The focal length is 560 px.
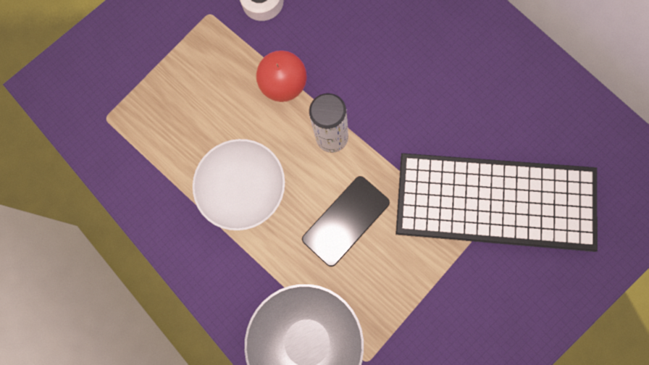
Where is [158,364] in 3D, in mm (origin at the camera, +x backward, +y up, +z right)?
(-1329, -432, -392)

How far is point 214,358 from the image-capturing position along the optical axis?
149.9cm

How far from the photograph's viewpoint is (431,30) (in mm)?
948

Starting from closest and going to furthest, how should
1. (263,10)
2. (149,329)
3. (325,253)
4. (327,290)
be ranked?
(327,290), (325,253), (263,10), (149,329)

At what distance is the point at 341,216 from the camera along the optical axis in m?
0.88

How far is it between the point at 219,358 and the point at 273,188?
78.6 cm

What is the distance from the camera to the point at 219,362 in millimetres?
1495

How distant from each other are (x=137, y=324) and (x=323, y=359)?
2.458 ft

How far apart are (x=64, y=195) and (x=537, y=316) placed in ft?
4.39

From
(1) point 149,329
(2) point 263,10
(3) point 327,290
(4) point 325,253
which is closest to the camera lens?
(3) point 327,290

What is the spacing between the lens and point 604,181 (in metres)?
0.88

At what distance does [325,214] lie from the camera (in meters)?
0.88

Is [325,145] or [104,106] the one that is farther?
[104,106]

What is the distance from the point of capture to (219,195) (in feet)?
2.96

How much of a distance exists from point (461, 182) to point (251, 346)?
402 mm

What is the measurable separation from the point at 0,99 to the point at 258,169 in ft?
3.96

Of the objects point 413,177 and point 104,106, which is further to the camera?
point 104,106

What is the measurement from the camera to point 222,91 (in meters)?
0.95

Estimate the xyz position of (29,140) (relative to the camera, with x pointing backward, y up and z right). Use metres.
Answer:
(-1.668, 0.126, -0.878)

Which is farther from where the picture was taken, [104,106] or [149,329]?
[149,329]

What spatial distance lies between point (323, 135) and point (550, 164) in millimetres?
359

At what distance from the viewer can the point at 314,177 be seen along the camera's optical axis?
0.90 m

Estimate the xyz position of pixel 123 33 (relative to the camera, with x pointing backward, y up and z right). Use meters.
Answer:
(-0.984, 0.261, -0.353)
